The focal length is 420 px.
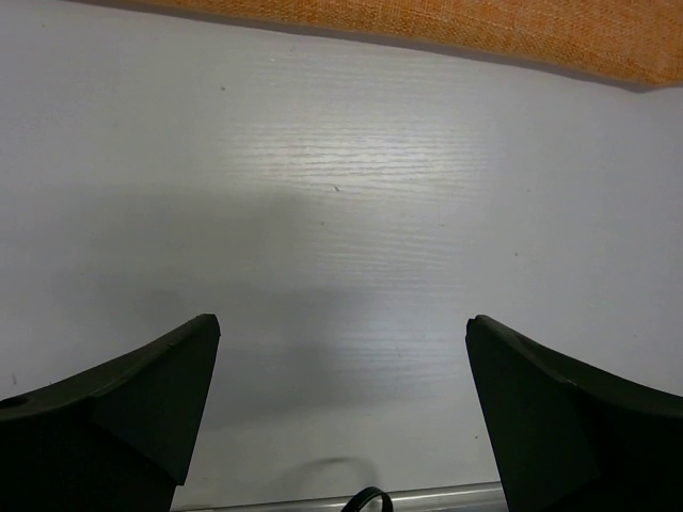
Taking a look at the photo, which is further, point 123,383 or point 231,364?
point 231,364

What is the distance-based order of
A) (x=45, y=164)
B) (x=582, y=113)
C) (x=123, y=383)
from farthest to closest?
(x=582, y=113), (x=45, y=164), (x=123, y=383)

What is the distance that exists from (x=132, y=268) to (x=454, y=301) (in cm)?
17.8

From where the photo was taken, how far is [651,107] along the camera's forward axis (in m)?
0.251

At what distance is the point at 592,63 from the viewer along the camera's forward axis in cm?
22.3

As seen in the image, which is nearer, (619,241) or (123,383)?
(123,383)

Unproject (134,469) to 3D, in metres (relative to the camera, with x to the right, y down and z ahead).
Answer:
(-0.046, 0.045, 0.089)

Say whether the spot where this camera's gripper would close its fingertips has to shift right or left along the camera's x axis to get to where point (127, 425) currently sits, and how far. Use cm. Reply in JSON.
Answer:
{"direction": "left", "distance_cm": 4.3}

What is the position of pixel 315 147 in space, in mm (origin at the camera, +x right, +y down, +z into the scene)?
(-18, -60, 223)

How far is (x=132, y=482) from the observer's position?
88mm

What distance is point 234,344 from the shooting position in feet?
0.757

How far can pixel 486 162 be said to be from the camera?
0.239 metres

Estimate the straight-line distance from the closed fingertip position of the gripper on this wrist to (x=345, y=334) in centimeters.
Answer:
9.3

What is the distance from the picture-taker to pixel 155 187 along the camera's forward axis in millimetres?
213

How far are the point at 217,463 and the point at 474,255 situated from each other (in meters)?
0.191

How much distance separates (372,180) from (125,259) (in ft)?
0.449

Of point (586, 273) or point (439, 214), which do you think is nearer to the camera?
point (439, 214)

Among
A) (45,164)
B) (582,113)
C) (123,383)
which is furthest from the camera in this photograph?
(582,113)

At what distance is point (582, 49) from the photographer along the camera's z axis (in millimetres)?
216

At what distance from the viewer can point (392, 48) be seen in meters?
0.223

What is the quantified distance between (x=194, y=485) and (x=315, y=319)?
11.9 centimetres

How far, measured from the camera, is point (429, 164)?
23.4cm

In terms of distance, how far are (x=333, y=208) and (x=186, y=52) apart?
10.7 centimetres

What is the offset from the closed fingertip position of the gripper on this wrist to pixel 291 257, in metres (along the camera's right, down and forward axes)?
(-0.028, -0.024, 0.081)

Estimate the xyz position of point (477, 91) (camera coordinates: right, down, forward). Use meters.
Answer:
(0.072, -0.095, 0.233)

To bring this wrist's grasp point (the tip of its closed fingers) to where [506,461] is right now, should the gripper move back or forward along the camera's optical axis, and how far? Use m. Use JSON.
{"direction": "back", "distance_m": 0.034}

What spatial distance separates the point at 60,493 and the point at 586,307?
27.8 centimetres
